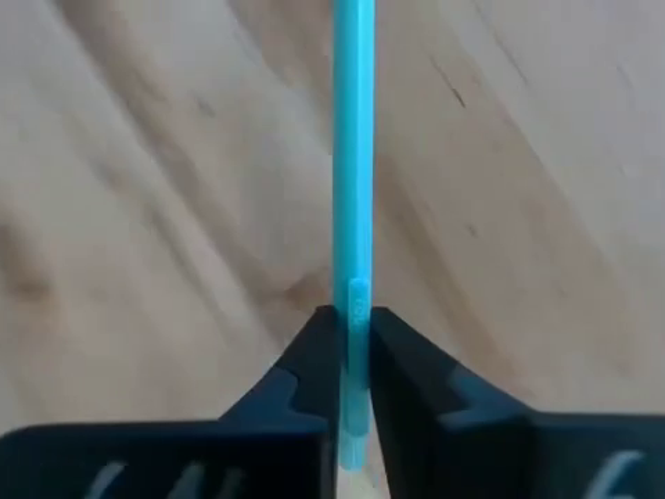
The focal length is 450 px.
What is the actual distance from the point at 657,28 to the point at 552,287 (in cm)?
6.5

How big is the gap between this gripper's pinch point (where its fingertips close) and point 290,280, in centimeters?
2.9

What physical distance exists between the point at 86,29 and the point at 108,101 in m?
0.023

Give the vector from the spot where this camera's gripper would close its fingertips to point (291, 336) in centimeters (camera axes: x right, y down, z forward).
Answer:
(-1.8, 0.7, 2.3)

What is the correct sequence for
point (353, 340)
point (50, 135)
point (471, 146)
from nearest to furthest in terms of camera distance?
point (353, 340), point (471, 146), point (50, 135)

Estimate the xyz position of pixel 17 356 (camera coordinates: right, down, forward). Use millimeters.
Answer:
(-110, 37, 151)

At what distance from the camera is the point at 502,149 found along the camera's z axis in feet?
0.381

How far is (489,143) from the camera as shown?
0.116 meters

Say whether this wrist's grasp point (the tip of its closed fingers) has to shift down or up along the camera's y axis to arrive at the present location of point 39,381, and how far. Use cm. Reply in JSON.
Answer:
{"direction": "down", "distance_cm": 2.7}

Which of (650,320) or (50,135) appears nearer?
(650,320)

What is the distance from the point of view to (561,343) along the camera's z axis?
0.390ft

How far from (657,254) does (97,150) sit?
0.517 feet

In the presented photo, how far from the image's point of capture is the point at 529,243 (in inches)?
4.62

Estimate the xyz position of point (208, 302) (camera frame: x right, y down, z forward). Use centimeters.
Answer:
(-3.8, 1.6, 13.6)

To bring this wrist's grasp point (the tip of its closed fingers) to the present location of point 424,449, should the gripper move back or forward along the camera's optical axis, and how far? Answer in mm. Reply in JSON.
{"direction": "back", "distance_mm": 47}

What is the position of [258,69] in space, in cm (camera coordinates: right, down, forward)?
(-2.1, -5.0, 12.5)

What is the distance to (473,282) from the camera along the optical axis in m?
0.121

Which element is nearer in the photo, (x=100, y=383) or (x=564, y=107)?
(x=564, y=107)

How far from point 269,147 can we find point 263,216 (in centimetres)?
2.0

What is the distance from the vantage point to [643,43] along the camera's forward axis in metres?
0.108

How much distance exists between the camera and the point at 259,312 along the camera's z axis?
13.3 cm

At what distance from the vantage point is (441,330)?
12.4 cm

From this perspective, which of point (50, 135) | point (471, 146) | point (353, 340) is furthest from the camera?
point (50, 135)

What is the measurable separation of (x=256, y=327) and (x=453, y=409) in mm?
82

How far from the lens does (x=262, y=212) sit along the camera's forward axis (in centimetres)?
12.9

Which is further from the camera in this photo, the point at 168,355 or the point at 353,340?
the point at 168,355

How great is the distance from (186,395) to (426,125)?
4.26 inches
